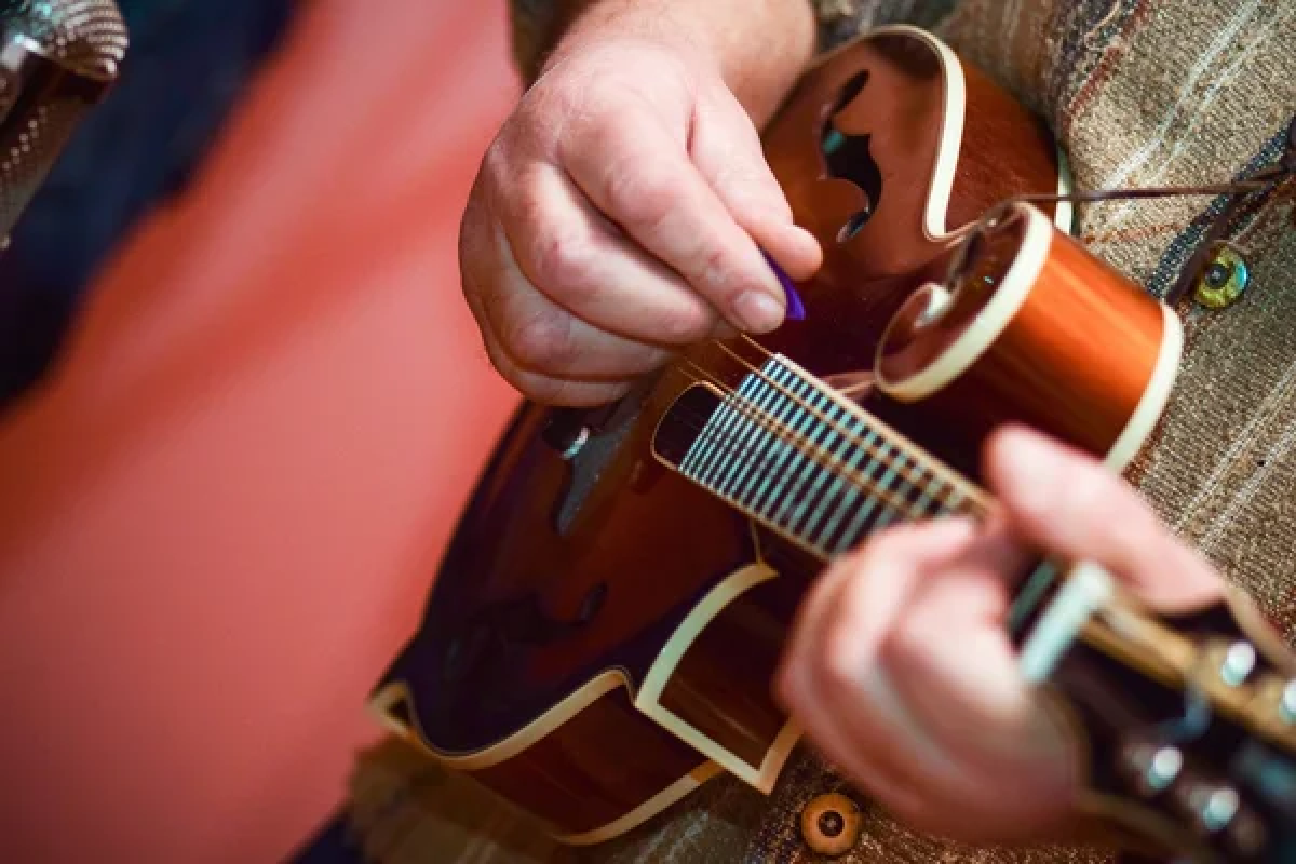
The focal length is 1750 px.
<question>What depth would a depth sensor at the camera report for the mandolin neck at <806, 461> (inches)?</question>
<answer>19.6</answer>
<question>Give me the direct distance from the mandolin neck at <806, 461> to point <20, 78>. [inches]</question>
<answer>10.5</answer>
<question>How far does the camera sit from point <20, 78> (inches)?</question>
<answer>21.1</answer>
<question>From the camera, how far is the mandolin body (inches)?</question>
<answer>22.3</answer>
